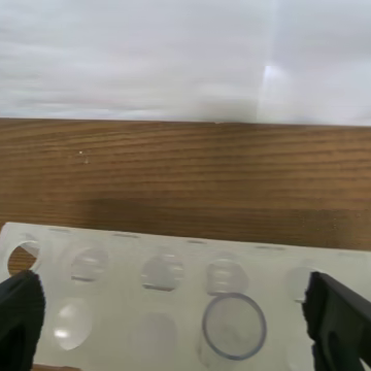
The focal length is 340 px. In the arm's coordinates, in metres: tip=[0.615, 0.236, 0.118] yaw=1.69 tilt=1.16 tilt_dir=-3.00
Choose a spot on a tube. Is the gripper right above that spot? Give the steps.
Tube: pixel (234, 326)
Going straight down, the gripper lands at: (187, 316)
Offset right in the picture ≈ 0.019 m
Offset up in the picture ≈ -0.003 m
Picture right, in the arm's axes = (cos(yaw), sin(yaw)) = (cos(1.69), sin(1.69)) = (-0.119, 0.993)
Picture up, in the arm's axes = (-sin(yaw), cos(yaw)) = (-0.993, -0.119)
Move = offset right · picture right + offset up · picture up = 0.019 · (-0.119, 0.993) + (-0.003) · (-0.993, -0.119) = (0.001, 0.019) m
Target = tip + move = (0.615, 0.236) + (0.001, 0.019) = (0.616, 0.255) m
Distance to move = √(0.001² + 0.019²) = 0.019 m
Lined up (within 0.02 m)? 0.019 < 0.02, so yes
